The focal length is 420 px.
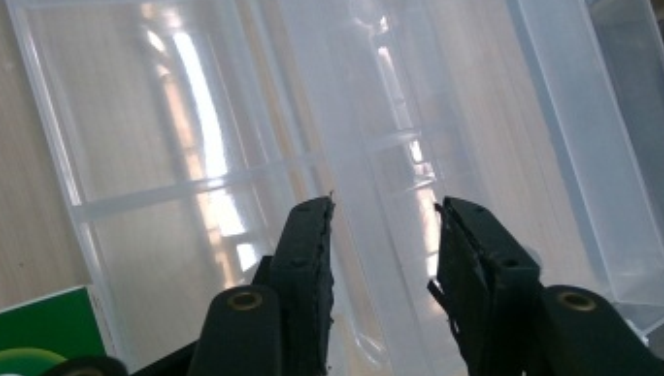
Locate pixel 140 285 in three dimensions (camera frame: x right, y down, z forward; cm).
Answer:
(-11.6, 6.0, 25.8)

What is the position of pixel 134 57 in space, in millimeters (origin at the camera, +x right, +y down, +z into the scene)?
(-129, -86, 284)

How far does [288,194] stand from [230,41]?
0.386 feet

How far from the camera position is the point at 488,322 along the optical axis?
74mm

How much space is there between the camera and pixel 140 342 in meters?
0.251

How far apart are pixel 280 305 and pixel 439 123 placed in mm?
310

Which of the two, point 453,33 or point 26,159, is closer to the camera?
point 26,159

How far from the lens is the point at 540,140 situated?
0.398m

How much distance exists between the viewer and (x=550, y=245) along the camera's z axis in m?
0.377

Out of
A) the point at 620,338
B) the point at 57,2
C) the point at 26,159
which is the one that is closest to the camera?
the point at 620,338

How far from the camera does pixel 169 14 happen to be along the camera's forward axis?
298 millimetres

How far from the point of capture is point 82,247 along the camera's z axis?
25.2 cm

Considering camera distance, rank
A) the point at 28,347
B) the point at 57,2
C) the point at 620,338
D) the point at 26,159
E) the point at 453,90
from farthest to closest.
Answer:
1. the point at 453,90
2. the point at 57,2
3. the point at 26,159
4. the point at 28,347
5. the point at 620,338

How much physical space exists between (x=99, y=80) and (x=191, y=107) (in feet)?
0.183

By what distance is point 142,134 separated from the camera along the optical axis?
276 millimetres

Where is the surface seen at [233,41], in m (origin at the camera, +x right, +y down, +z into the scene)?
(-0.070, -0.105, 0.310)

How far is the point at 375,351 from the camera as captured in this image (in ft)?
0.988

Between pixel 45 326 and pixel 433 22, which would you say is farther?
pixel 433 22

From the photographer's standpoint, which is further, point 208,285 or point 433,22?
point 433,22

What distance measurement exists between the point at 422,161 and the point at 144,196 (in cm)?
20.8

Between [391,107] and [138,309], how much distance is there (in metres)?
0.233

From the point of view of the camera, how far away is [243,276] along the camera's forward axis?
27.9cm

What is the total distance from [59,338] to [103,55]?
18.2 cm
